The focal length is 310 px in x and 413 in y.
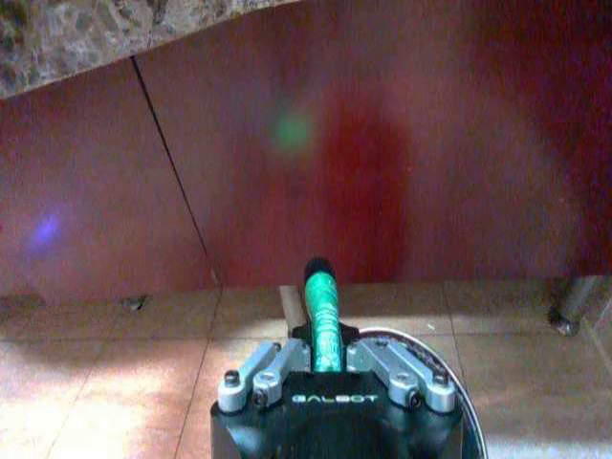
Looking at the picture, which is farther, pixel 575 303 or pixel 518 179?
pixel 575 303

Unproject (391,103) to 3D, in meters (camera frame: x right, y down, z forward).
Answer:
(0.108, -0.130, 0.404)

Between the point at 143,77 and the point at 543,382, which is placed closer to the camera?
the point at 143,77

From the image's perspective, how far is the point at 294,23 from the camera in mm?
365

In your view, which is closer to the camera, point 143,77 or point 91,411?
point 143,77

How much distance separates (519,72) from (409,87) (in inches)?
5.02

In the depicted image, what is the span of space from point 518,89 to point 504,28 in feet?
0.210

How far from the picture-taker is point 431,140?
0.424 metres

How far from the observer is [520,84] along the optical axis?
376 mm

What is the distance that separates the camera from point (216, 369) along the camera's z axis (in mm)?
755

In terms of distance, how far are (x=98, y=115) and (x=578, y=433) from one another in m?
0.897

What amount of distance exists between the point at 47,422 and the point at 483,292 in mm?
1086

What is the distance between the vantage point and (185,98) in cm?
42.7

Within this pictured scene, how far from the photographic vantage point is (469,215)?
482mm

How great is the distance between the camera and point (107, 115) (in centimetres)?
45.2

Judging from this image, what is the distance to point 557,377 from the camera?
620 millimetres

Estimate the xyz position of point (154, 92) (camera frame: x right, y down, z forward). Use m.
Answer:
(-0.213, -0.150, 0.427)
